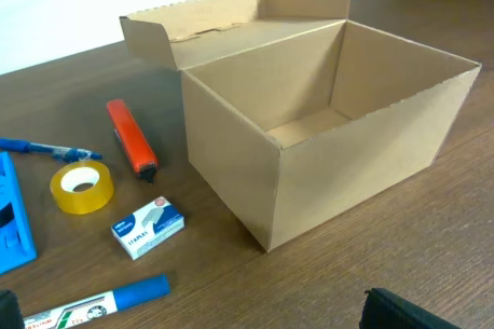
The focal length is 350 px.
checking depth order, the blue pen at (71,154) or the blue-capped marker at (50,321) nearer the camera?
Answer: blue-capped marker
